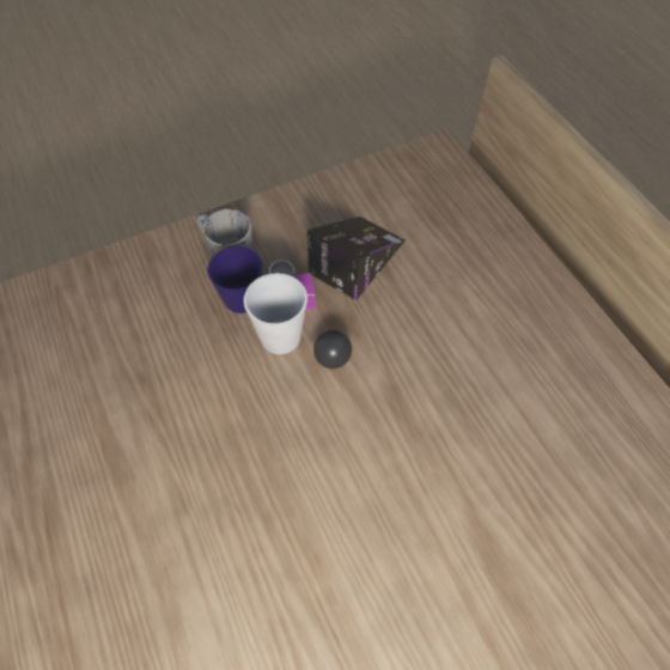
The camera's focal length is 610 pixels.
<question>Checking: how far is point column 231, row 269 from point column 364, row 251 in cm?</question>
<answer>approximately 20.9 cm</answer>
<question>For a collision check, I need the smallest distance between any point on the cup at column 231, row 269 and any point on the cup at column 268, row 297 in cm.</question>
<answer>approximately 1.4 cm</answer>
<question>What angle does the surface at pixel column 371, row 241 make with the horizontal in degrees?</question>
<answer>approximately 36°</answer>
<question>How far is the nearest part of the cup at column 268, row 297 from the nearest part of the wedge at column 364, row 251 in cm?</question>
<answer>approximately 7.7 cm</answer>
